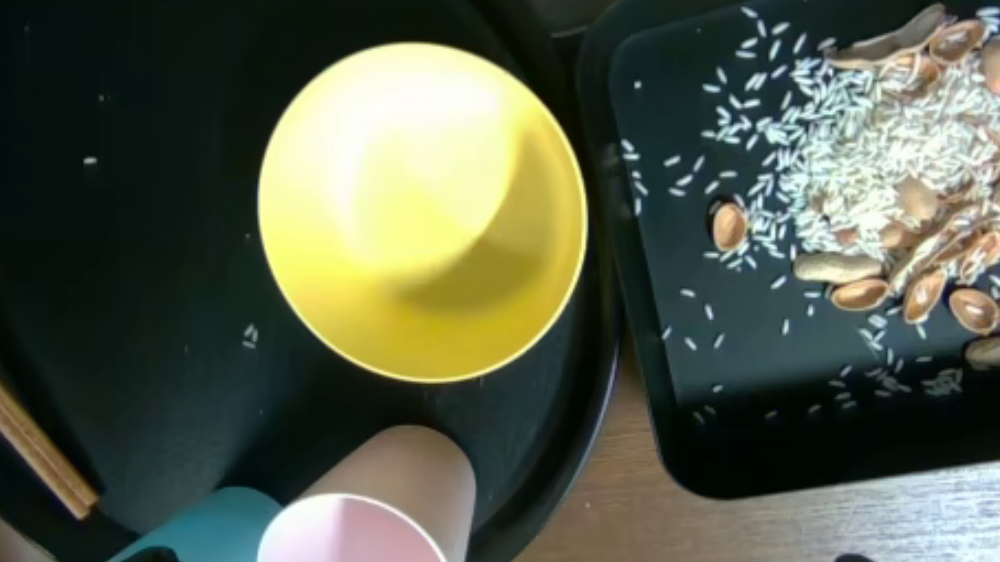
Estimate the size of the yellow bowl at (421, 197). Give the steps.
Physical size ≈ 12.8 cm
Edges: (422, 45), (422, 382)
Apparent size = 382 - 45 = 337 px
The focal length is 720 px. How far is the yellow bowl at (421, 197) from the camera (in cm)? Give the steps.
Distance = focal length × physical size / apparent size = 720 × 12.8 / 337 = 27.3 cm
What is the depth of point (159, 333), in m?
0.342
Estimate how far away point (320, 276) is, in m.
0.294
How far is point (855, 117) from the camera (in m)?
0.262
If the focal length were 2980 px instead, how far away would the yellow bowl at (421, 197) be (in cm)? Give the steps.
Distance = focal length × physical size / apparent size = 2980 × 12.8 / 337 = 113.2 cm
